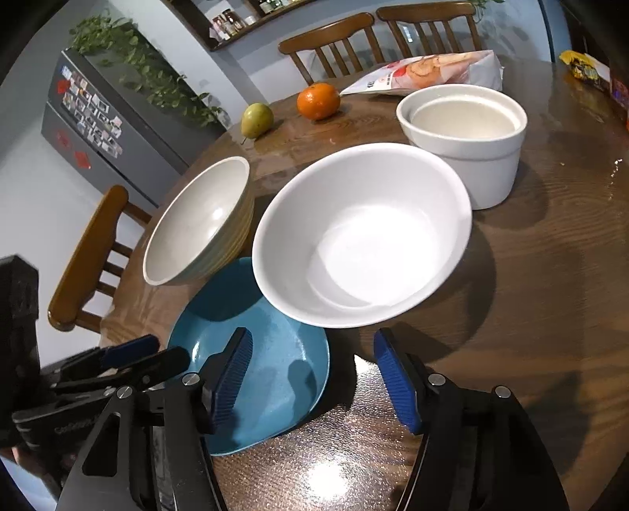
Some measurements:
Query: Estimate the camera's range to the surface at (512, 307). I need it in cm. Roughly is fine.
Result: It's about 9 cm away.
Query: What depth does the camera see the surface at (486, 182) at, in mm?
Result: The camera is 103 mm from the surface at (486, 182).
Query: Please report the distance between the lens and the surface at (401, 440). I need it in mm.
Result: Roughly 91 mm.
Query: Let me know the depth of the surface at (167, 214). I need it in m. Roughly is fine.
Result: Looks like 0.23 m.
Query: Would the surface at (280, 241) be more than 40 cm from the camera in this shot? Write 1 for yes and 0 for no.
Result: 0
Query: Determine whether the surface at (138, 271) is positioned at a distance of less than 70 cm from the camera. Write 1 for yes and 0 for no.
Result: 1
